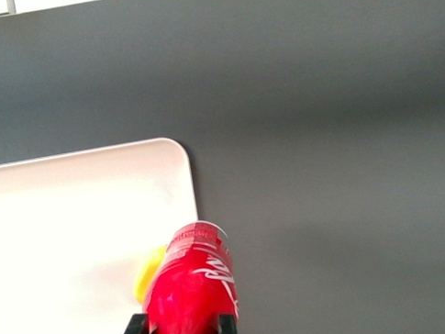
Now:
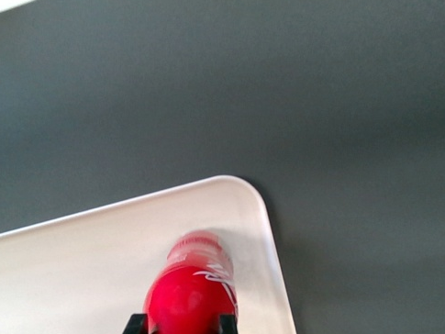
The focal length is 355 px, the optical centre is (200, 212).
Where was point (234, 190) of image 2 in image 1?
[170, 149]
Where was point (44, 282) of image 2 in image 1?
[38, 199]
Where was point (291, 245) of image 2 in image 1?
[202, 187]
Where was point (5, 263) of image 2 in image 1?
[11, 185]
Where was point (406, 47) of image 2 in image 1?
[281, 72]
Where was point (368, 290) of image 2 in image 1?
[246, 219]
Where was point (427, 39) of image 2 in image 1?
[293, 69]
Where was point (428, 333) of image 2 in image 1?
[279, 248]
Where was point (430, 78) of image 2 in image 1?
[293, 93]
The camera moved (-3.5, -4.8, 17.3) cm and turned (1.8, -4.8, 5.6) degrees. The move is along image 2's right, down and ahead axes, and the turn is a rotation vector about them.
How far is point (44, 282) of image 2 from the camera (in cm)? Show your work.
In image 1: (38, 199)
Lens distortion: small
With the camera's turn undone = (38, 199) rotated by (-1.8, 4.8, -5.6) degrees = (73, 224)
Parallax in y = 224 - 282 = -58 px
Pixels from centre = 224 - 212 = 12 px
Depth = (focal length * move down - pixels from centre * move ahead) / parallax = (355 * (-4.8) - 12 * 17.3) / (-58) = (-1704 - 207.6) / (-58) = -1911.6 / (-58) = 33.0 cm
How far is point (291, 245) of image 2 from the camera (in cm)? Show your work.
In image 1: (202, 187)
Lens distortion: small
With the camera's turn undone = (202, 187) rotated by (-1.8, 4.8, -5.6) degrees = (230, 197)
Parallax in x = 230 - 291 = -61 px
Pixels from centre = 230 - 200 = 30 px
Depth = (focal length * move right - pixels from centre * move ahead) / parallax = (355 * (-3.5) - 30 * 17.3) / (-61) = (-1242.5 - 519) / (-61) = -1761.5 / (-61) = 28.9 cm
